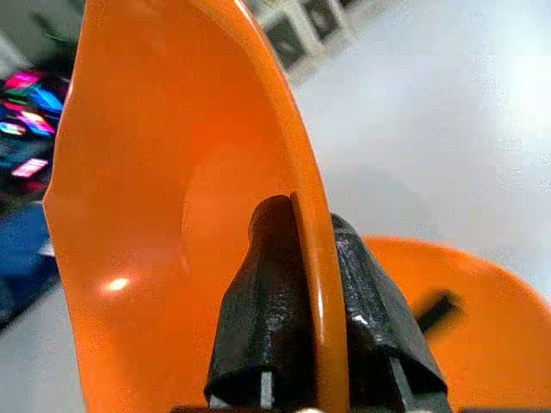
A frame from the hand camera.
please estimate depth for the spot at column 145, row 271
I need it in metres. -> 0.182 meters
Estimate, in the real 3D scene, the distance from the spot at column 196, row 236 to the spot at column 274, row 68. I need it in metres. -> 0.116 meters
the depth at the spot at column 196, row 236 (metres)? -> 0.163 meters
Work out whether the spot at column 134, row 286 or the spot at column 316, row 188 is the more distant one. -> The spot at column 134, row 286
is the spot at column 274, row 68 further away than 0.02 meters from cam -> Yes
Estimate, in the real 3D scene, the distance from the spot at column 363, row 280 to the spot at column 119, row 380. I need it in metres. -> 0.164 meters
